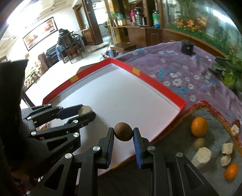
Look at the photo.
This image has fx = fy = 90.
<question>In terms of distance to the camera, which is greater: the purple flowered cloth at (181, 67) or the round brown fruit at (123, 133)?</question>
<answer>the purple flowered cloth</answer>
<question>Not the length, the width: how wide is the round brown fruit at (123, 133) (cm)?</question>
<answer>2.4 centimeters</answer>
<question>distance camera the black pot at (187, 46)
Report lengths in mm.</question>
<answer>260 millimeters</answer>
